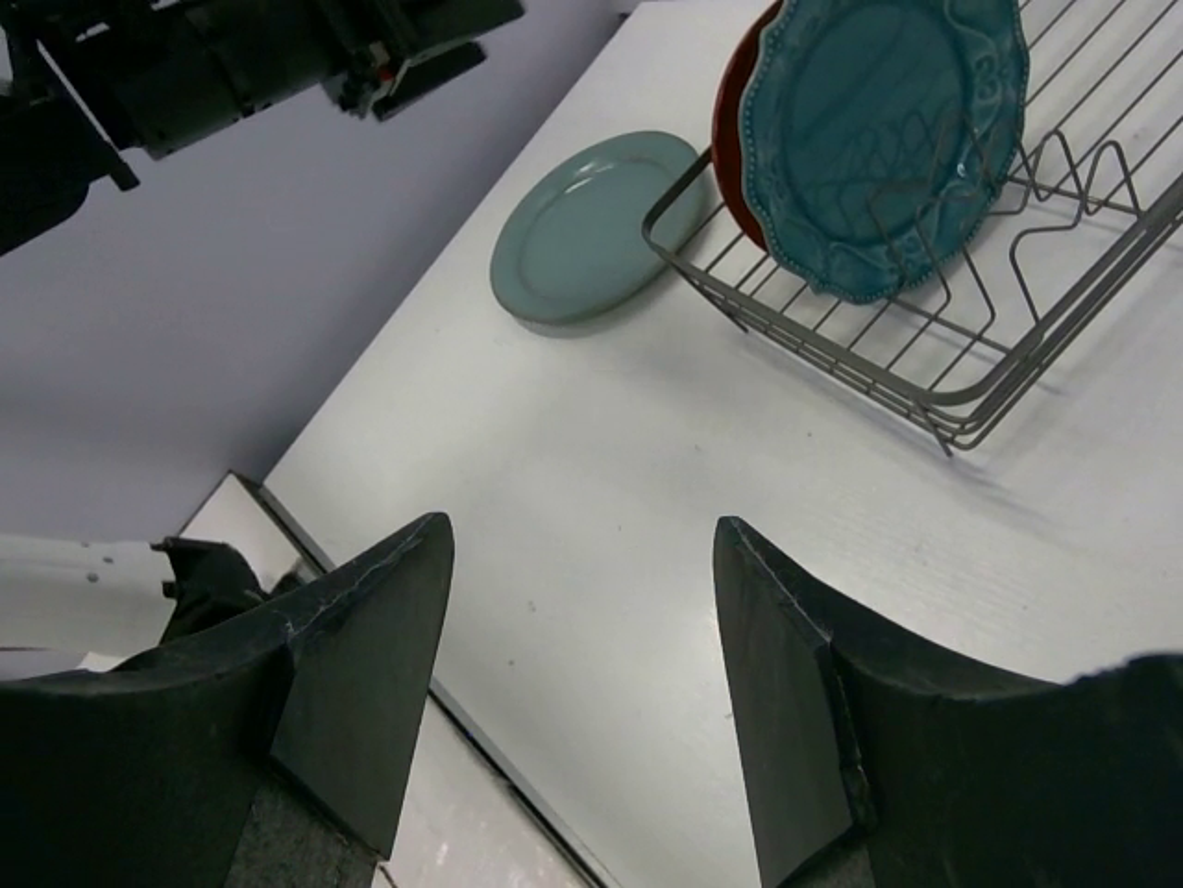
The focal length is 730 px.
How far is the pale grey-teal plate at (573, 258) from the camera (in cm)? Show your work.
Real size: about 21.8 cm
Opposite edges: (507, 308), (690, 147)
Size in pixels = sqrt((690 - 507)^2 + (308 - 147)^2) = 244 px
Distance = focal length * real size / size in pixels = 730 * 21.8 / 244 = 65.2 cm
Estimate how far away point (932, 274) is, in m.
0.46
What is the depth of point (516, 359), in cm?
64.5
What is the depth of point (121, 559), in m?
0.45
